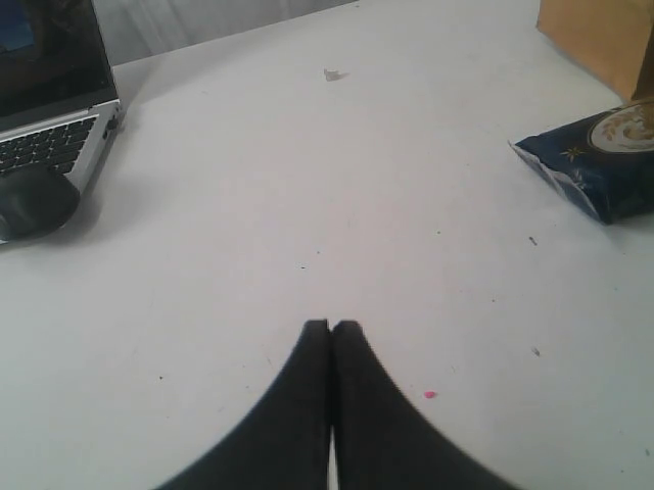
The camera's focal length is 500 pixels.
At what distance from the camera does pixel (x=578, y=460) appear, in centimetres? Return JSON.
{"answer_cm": 19.8}
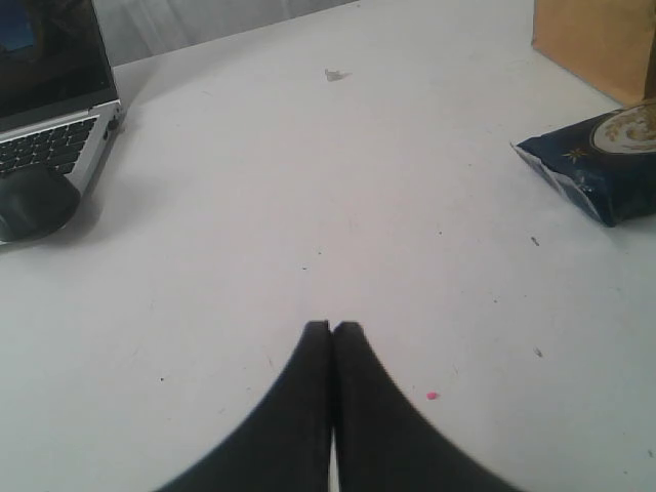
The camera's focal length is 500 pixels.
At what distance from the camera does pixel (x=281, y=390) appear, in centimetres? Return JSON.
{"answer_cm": 8.6}
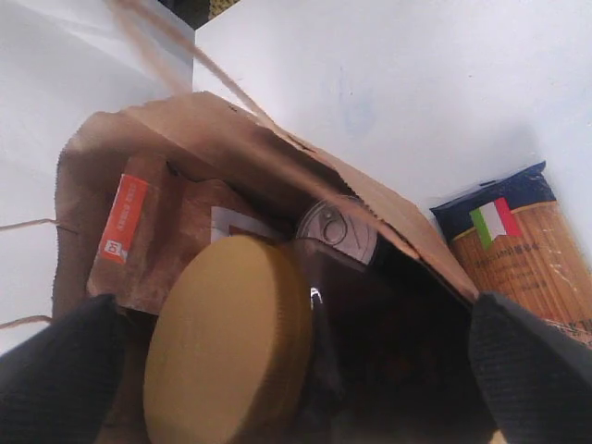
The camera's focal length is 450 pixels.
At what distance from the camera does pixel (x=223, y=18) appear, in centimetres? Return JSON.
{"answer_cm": 90.2}
